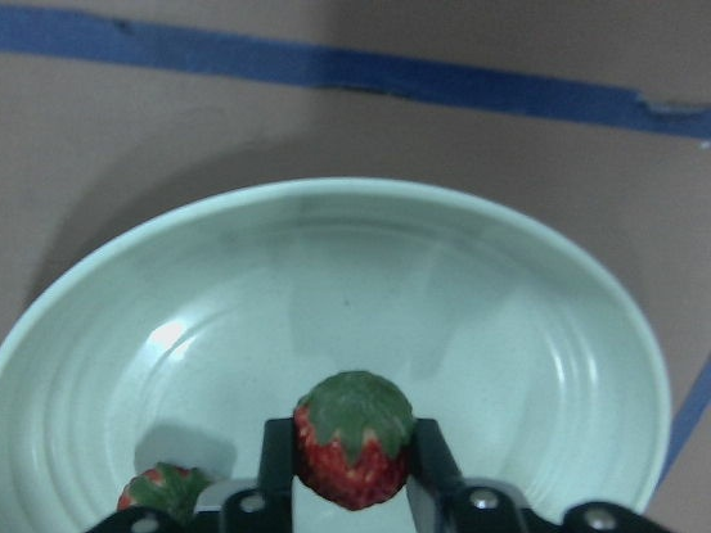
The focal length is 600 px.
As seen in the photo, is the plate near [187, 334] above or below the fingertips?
In the photo, the plate near [187, 334] is above the fingertips.
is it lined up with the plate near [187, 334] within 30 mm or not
nope
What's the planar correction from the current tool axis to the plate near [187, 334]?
The alignment correction needed for the plate near [187, 334] in the gripper's frame is 0.044 m to the left and 0.030 m up.
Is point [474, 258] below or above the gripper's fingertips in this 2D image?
In the 2D image, point [474, 258] is above the gripper's fingertips.
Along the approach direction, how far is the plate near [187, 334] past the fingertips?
Moving straight along its axis, the tool tip reaches the level of the plate near [187, 334] after 0.007 m.
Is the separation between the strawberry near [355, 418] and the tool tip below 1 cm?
nope
